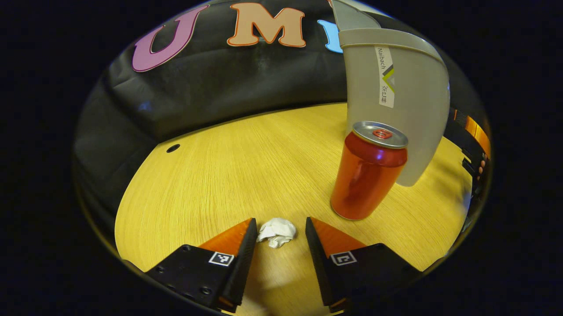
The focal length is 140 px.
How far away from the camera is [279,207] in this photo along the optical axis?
0.162m

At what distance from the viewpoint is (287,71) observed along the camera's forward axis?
40.7 centimetres

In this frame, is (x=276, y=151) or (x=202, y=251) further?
(x=276, y=151)

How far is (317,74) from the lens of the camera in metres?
0.451

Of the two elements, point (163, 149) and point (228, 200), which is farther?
point (163, 149)

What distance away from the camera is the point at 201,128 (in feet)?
1.507

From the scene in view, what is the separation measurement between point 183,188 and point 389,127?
303 mm

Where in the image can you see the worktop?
(246,171)

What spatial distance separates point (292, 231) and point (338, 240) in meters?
0.050

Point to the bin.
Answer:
[396, 101]

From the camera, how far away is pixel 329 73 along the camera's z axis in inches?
17.95

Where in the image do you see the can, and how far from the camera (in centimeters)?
(367,171), 9.1 centimeters

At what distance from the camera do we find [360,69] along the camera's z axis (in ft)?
0.453

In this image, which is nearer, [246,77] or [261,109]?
[246,77]

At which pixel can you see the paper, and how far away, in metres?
(276, 231), 0.121 metres

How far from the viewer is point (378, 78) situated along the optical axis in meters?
0.120

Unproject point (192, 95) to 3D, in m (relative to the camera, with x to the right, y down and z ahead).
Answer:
(-0.283, -0.248, 0.334)

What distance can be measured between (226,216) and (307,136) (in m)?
0.255

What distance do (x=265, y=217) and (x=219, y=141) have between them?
0.268 m

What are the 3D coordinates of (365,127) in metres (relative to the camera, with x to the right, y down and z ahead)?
(0.074, -0.036, 0.102)

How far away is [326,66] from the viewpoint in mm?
430
